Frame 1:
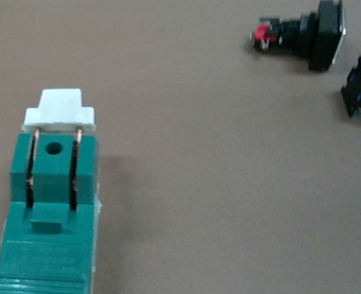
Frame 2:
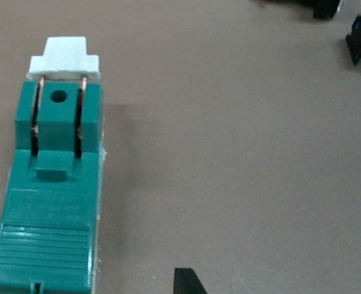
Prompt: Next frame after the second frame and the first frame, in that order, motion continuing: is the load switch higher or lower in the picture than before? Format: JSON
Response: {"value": "lower"}

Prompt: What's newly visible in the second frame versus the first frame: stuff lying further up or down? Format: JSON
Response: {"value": "down"}

